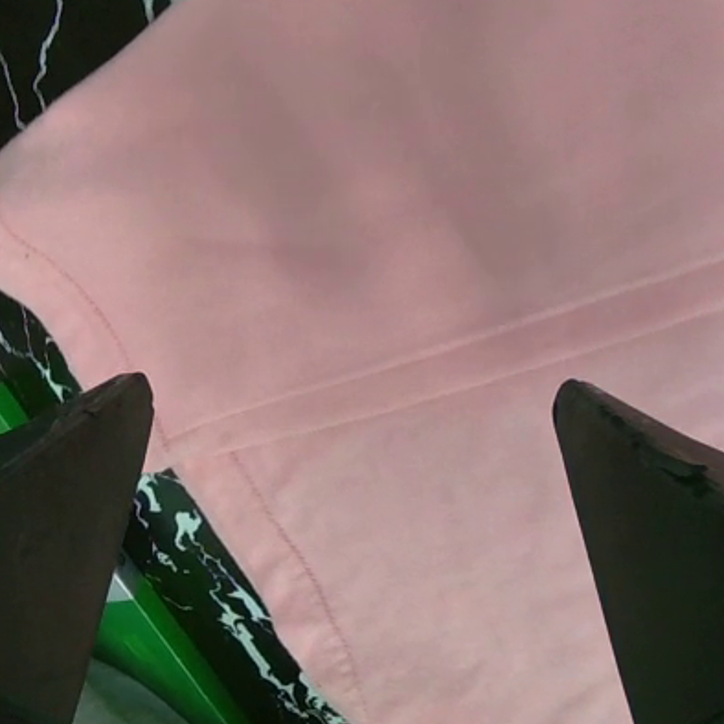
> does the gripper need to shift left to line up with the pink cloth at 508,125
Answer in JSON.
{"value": false}
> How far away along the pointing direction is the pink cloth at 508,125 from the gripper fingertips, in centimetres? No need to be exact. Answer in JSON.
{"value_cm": 5}
